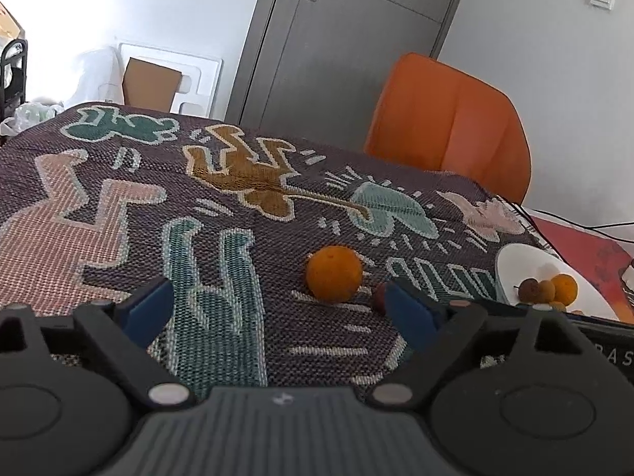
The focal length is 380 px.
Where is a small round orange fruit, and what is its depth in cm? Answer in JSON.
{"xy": [332, 269], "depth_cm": 25.9}
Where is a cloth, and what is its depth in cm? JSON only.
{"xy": [101, 199], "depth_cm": 28.5}
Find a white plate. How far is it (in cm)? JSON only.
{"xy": [520, 262], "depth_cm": 35.1}
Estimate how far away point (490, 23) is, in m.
1.305
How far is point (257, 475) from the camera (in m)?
0.041
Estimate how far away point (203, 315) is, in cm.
22.1
